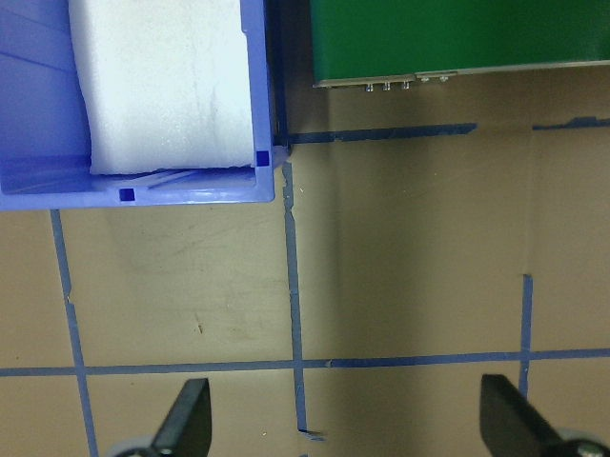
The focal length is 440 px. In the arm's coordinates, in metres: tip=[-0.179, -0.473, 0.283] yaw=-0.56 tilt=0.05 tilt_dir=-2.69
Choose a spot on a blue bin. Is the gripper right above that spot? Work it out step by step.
Blue bin: at (45, 142)
Spot straight below the gripper: (329, 242)
Gap right in the image ≈ -0.227 m
Gap up in the image ≈ 0.103 m
Image right, in the arm's axes = (cos(yaw), sin(yaw)) = (cos(-0.56), sin(-0.56)) = (0.847, -0.531)
Image up, in the arm's axes = (-sin(yaw), cos(yaw)) = (0.531, 0.847)
Move = gap right × image right + gap up × image up = -0.227 × (0.847, -0.531) + 0.103 × (0.531, 0.847) = (-0.138, 0.208) m
New position = tip + move = (-0.179, -0.473) + (-0.138, 0.208) = (-0.317, -0.265) m
Distance to move = √((-0.138)² + 0.208²) = 0.250 m
Lined up (within 0.02 m)? 0.250 ≥ 0.02, so no
